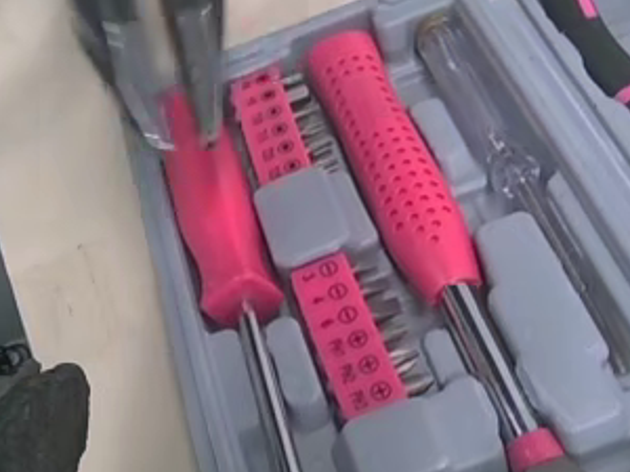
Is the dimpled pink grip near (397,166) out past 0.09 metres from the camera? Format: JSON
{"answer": true}
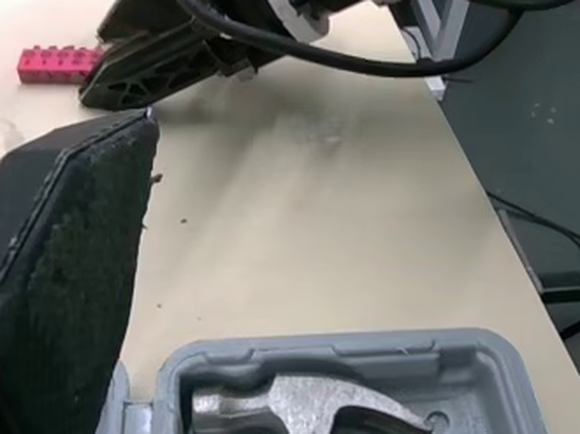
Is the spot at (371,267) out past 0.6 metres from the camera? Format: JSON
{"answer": false}
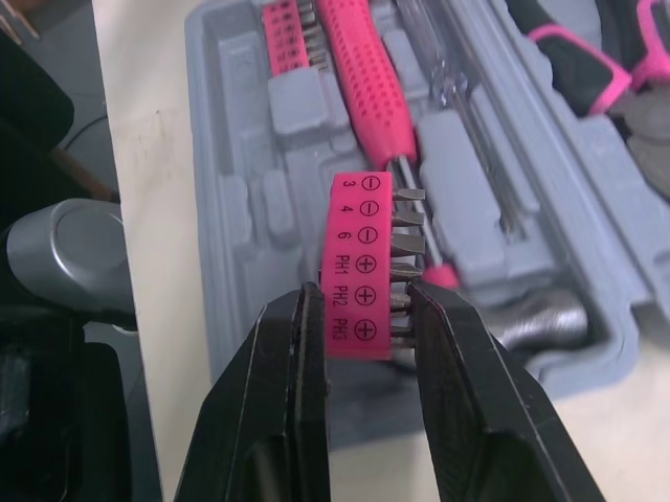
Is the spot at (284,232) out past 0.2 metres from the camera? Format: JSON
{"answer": false}
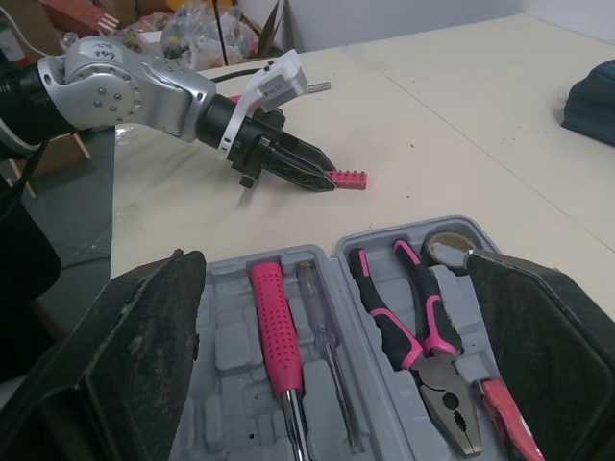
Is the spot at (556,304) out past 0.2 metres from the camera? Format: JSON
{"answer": false}
